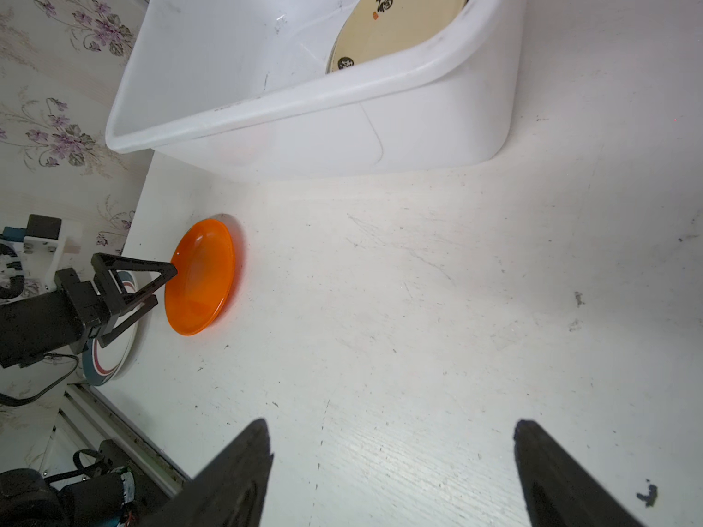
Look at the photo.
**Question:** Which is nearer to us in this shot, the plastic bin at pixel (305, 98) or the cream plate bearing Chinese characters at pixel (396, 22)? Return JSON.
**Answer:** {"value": "plastic bin"}

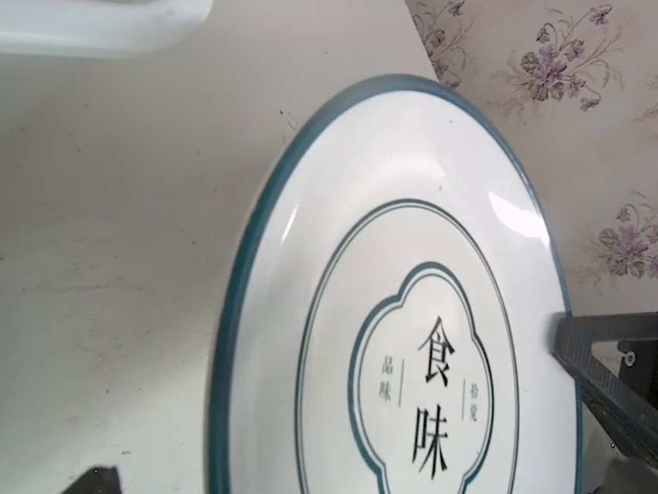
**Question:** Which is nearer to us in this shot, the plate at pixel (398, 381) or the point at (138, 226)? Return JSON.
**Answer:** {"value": "plate at pixel (398, 381)"}

